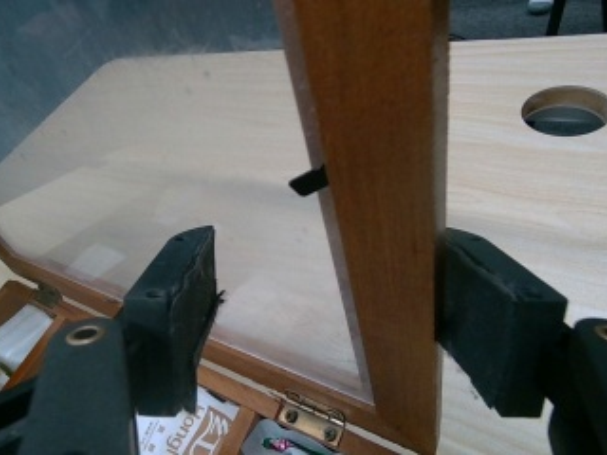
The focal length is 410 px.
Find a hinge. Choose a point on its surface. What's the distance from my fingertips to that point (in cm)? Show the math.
Where the fingertips would meet: pixel (318, 251), depth ≈ 11.2 cm
Hinge: pixel (308, 416), depth ≈ 15.1 cm
Ahead = object depth - fingertip depth = 15.1 - 11.2 = 3.9 cm
Right of the fingertips ≈ -0.1 cm
Down from the fingertips ≈ 6.3 cm
Total distance = sqrt(ahead^2 + right^2 + down^2) = sqrt(3.9^2 + (-0.1)^2 + 6.3^2) = 7.4 cm
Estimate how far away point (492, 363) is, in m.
0.072
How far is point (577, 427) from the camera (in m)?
0.062
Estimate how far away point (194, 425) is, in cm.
17.4
